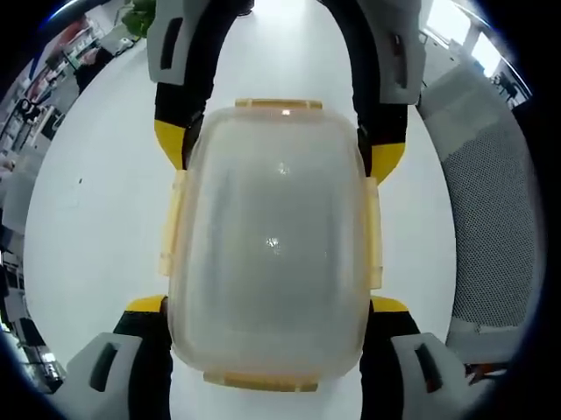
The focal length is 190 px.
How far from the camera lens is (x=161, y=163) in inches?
7.35

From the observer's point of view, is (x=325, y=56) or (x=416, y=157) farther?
(x=325, y=56)

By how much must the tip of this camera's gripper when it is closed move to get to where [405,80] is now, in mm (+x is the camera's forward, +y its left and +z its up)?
(-76, -57, 106)

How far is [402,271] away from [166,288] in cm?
23.4

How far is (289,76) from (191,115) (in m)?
0.219

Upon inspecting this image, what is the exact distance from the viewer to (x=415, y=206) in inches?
6.45

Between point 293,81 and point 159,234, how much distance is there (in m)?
0.263

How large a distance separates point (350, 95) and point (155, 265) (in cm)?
32.2

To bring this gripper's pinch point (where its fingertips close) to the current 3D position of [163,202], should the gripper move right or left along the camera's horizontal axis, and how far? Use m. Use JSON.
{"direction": "left", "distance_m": 0.116}

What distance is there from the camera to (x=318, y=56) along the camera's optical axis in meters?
0.248

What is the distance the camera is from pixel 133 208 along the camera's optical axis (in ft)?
0.565

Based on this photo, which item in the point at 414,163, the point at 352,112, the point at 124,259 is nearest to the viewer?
the point at 124,259

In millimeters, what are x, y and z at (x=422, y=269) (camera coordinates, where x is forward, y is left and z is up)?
(145, -157, -61)

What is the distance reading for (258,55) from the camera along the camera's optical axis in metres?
0.250

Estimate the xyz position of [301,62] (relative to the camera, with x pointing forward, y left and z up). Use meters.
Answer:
(0.239, -0.046, 0.255)

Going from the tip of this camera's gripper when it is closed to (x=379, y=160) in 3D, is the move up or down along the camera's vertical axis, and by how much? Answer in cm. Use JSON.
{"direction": "up", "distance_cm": 7.9}

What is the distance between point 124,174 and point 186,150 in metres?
0.172

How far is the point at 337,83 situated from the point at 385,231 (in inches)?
8.76

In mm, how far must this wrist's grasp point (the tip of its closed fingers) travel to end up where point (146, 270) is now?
134

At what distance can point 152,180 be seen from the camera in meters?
0.181

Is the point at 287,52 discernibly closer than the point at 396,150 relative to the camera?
No

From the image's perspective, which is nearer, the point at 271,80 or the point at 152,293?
the point at 152,293

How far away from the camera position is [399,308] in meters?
0.076

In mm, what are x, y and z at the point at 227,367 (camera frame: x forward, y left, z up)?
(76, 27, -90)

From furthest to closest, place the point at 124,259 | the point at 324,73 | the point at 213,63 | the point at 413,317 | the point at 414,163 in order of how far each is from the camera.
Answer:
the point at 324,73, the point at 414,163, the point at 124,259, the point at 413,317, the point at 213,63

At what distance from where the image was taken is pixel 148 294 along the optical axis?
14.6cm

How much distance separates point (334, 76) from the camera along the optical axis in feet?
0.742
